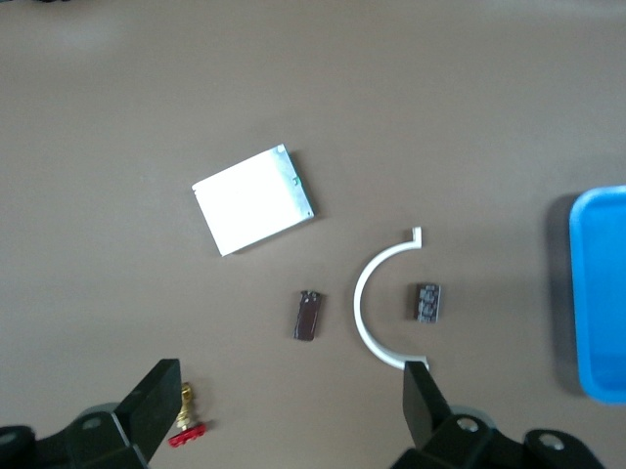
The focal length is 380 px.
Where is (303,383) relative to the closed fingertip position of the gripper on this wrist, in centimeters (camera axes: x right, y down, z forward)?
(-0.7, 13.8, 35.9)

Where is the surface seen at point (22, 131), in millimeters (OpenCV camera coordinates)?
(-422, -155, 541)

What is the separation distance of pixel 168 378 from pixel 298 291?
381mm

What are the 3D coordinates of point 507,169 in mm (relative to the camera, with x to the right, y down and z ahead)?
(247, -90, 488)

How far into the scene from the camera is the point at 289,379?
0.53 metres

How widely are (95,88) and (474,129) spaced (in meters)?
0.52

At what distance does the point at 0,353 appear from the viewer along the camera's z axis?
55.9 centimetres

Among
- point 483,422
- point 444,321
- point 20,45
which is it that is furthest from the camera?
point 20,45

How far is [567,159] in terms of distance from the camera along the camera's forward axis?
48.1cm

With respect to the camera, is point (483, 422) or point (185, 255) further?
point (185, 255)

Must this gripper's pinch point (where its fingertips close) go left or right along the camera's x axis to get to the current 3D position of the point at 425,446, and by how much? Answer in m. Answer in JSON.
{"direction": "right", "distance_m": 0.037}

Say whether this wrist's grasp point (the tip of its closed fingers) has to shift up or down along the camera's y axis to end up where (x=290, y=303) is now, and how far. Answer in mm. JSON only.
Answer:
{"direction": "down", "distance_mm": 26}

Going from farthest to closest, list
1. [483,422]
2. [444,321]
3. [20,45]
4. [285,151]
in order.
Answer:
[20,45]
[444,321]
[285,151]
[483,422]

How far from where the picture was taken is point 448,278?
50.0 cm

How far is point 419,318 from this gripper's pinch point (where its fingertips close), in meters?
0.35

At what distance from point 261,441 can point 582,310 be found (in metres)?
0.45

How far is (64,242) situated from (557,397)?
71.3cm

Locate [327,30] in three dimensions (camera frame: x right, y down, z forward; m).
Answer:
(0.015, -0.276, 0.500)

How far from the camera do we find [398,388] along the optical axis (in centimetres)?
51.2

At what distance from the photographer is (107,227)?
53.7cm

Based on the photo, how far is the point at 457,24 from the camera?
48.6 cm

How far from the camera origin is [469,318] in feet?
1.64

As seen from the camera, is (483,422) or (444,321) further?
(444,321)

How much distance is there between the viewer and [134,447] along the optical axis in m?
0.09

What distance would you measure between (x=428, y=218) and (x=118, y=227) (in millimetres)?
430

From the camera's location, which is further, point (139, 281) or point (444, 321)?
point (139, 281)

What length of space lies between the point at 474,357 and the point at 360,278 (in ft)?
0.61
